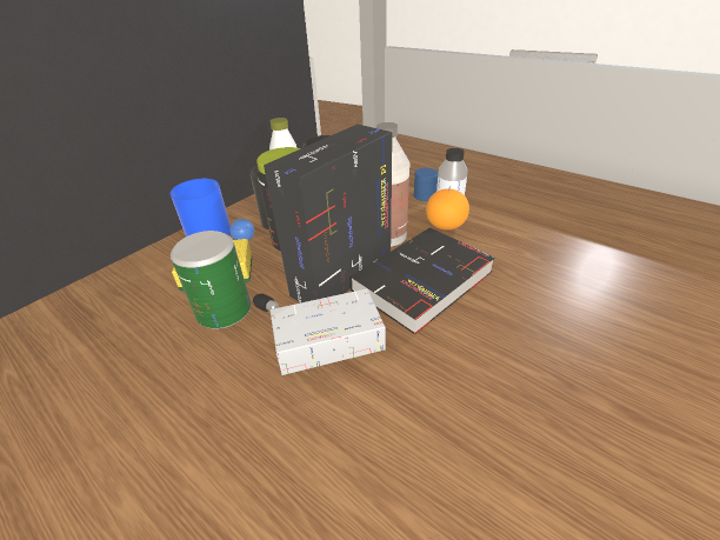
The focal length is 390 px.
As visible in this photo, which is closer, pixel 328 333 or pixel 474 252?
pixel 328 333

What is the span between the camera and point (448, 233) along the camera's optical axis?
2.195 ft

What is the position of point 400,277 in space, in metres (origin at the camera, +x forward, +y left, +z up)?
(0.541, -0.056, -0.009)

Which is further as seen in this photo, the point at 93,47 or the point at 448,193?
the point at 93,47

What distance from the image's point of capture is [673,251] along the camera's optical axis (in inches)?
23.87

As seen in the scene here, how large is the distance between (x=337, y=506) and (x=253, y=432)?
0.11 meters

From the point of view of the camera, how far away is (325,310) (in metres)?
0.48

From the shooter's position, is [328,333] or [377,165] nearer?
[328,333]

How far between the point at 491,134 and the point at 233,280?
0.72m

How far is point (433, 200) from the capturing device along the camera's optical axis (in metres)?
0.65

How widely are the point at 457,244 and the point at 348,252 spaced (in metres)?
0.18

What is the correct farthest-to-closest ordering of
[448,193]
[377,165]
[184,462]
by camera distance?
[448,193] > [377,165] > [184,462]

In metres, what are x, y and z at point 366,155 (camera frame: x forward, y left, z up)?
(0.478, -0.008, 0.139)

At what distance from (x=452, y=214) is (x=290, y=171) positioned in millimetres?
312

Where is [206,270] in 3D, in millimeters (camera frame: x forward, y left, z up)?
(451, 177, 0)

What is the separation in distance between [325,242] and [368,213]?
8.6cm

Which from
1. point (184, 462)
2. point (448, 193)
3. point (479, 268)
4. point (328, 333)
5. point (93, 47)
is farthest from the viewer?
point (93, 47)

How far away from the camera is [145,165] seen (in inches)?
34.89

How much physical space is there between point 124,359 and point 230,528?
0.846ft

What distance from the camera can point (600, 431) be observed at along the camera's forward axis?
38.5 cm

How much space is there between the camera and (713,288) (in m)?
0.54

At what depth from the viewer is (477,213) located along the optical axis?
0.72 meters

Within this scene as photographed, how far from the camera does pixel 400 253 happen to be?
58.4 centimetres
